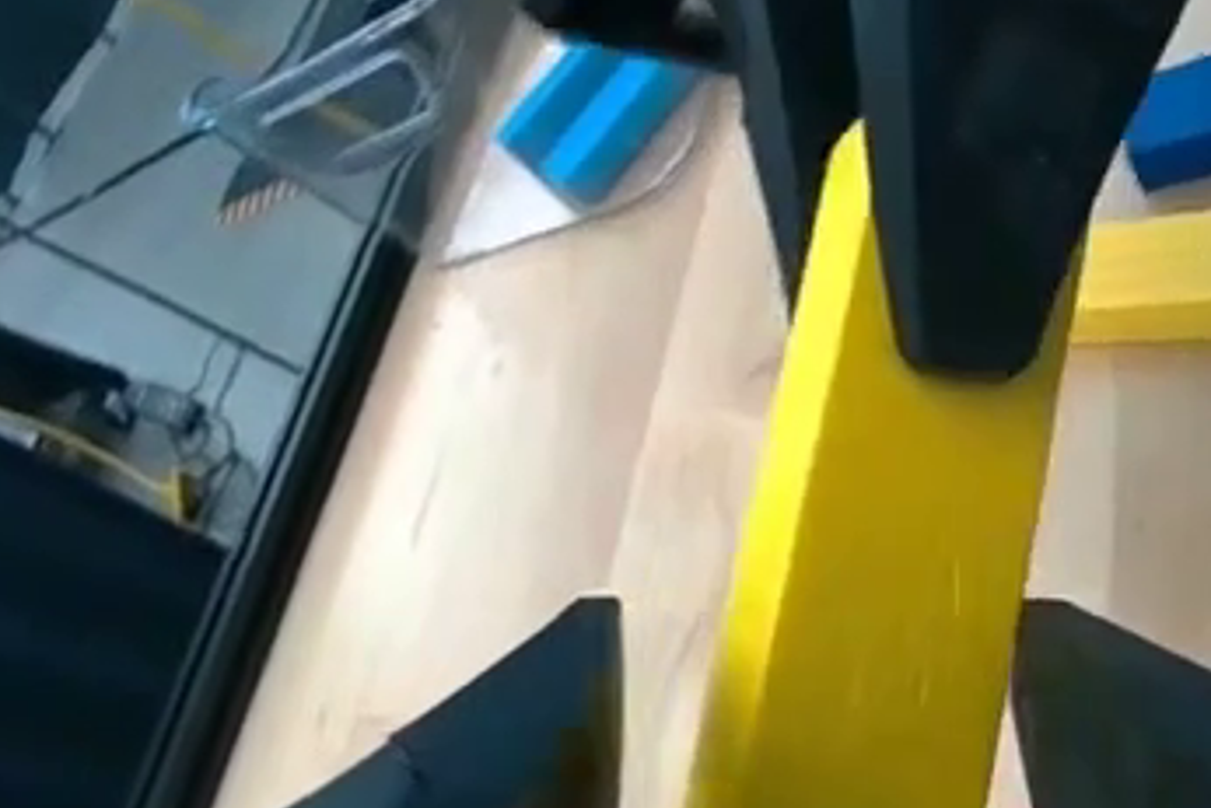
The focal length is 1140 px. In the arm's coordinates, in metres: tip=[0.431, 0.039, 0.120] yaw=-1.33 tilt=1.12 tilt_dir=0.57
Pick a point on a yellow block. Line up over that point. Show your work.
Yellow block: at (845, 760)
Spot straight below the gripper: (813, 669)
Error right in the image ≈ 0.003 m
Error up in the image ≈ -0.010 m
Image right, in the arm's axes = (cos(yaw), sin(yaw)) = (cos(-1.33), sin(-1.33)) = (0.238, -0.971)
Image up, in the arm's axes = (-sin(yaw), cos(yaw)) = (0.971, 0.238)
Move = error right × image right + error up × image up = 0.003 × (0.238, -0.971) + (-0.010) × (0.971, 0.238) = (-0.009, -0.005) m
Goal = tip + move = (0.431, 0.039) + (-0.009, -0.005) = (0.422, 0.034) m
Length of the move = √((-0.009)² + (-0.005)²) = 0.010 m
Lined up before moving (within 0.02 m)? 0.010 < 0.02, so yes
